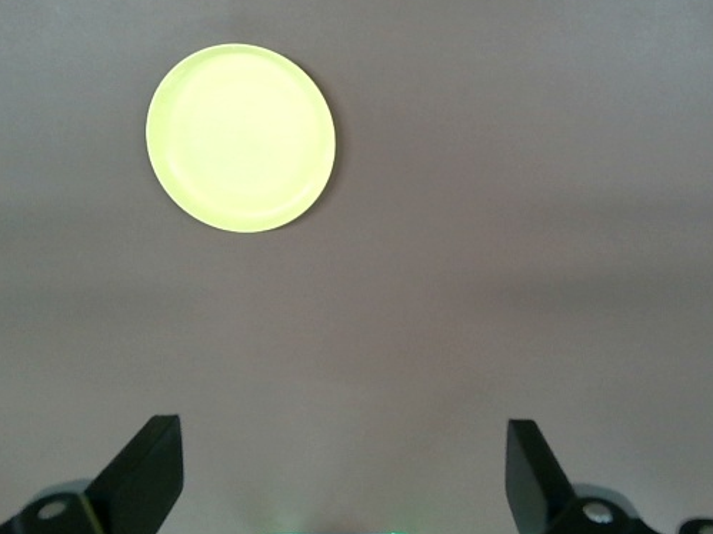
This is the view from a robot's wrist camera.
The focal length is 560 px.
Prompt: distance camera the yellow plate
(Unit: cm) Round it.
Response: 56 cm.

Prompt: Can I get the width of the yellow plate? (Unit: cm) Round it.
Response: 19 cm.

